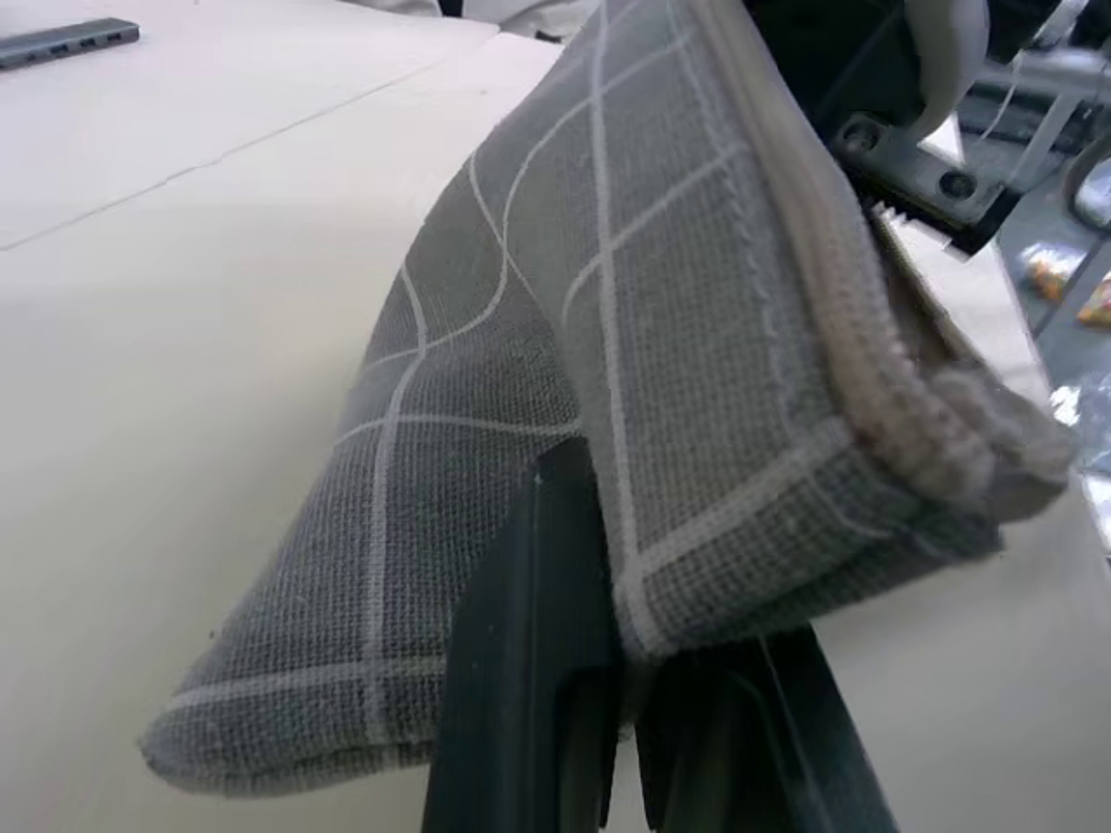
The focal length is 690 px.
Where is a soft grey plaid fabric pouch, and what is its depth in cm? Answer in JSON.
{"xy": [650, 273], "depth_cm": 7.3}
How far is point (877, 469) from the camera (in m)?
0.054
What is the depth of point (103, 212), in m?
0.275
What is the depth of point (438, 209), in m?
0.155
